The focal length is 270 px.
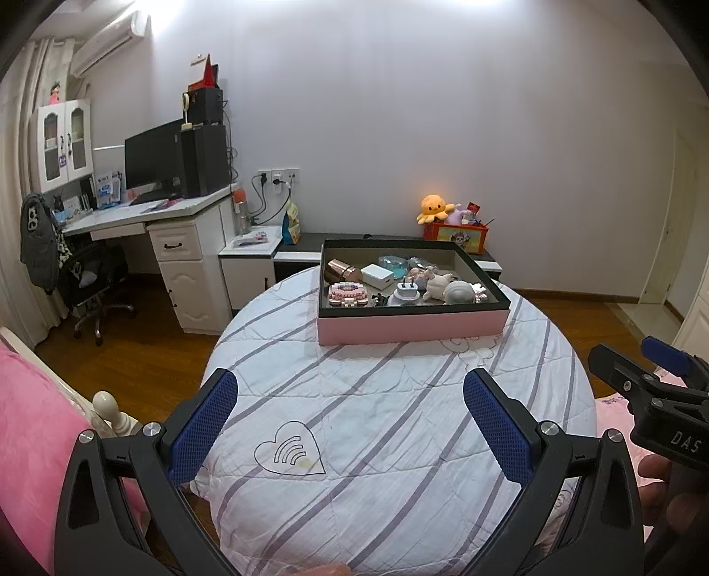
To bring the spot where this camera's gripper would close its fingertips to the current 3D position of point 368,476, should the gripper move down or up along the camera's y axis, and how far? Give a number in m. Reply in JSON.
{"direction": "down", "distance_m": 0.134}

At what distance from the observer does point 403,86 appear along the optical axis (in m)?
1.14

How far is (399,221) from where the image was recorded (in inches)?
61.27

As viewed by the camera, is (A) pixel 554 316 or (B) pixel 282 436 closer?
(B) pixel 282 436

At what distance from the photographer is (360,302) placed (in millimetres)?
355

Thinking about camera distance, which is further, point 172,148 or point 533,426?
point 172,148

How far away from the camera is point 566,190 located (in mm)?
1321

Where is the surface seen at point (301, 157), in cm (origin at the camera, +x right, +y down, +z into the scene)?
(-26.0, -74.7, 138.6)

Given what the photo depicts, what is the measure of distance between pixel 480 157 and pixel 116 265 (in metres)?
2.38

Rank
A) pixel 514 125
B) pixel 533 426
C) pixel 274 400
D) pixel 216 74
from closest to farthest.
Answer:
pixel 533 426
pixel 274 400
pixel 216 74
pixel 514 125

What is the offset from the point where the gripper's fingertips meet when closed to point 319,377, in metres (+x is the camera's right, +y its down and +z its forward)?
(-0.033, 0.067, 0.182)

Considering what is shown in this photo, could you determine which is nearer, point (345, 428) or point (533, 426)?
point (533, 426)

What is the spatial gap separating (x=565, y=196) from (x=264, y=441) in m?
2.08

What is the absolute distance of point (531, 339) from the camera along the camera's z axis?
0.36m

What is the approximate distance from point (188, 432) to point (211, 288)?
133.6cm

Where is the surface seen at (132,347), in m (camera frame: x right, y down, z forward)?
(-1.289, 0.333, 1.236)

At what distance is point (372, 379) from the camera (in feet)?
1.02

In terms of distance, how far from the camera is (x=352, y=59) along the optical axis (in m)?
1.07

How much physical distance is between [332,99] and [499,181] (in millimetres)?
1075

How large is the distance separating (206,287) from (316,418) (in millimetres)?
1177

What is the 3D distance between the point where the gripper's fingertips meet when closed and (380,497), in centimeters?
15.9

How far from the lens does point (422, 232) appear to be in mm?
1583

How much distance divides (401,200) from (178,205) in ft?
3.90

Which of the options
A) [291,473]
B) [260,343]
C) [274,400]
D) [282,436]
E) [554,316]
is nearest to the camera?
[291,473]

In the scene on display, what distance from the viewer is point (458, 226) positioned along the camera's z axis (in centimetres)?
132.5

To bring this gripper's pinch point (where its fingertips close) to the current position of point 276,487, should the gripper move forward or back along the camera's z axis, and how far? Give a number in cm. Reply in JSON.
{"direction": "forward", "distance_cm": 6.3}

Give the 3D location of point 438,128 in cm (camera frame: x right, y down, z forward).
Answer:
(49.4, -89.8, 125.3)
